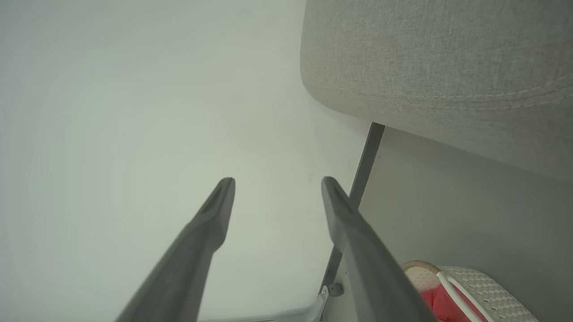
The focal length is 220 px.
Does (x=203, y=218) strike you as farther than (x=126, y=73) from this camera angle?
No

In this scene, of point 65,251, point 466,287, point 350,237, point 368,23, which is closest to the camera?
point 350,237

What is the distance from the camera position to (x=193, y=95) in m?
0.507

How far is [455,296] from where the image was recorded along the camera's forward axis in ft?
0.983

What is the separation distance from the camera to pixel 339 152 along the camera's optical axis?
0.657 metres

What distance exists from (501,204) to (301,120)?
17.72 inches

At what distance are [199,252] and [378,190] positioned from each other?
0.676 meters

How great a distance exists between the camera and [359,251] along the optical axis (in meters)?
0.071

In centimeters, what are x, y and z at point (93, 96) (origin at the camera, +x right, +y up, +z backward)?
(-42.4, 17.9, -46.0)

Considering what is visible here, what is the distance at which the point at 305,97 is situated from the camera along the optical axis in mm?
565

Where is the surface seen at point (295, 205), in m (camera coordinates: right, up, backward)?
(0.027, -0.085, -0.699)

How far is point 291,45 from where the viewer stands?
0.504 m

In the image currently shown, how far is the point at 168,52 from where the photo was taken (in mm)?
460

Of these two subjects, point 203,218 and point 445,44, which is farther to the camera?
point 445,44

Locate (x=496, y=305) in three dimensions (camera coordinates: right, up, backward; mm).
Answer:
(307, -187, -302)

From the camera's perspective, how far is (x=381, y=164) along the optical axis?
2.177 feet

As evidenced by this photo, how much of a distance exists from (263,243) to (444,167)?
0.555 meters

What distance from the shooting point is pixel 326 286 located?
2.736 ft

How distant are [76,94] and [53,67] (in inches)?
2.40

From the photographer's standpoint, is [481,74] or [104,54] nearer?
[481,74]

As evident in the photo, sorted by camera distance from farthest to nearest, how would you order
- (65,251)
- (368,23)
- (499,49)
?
(65,251) → (368,23) → (499,49)

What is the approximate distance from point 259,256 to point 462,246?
571 mm

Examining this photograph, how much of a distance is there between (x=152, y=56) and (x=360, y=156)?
594 millimetres
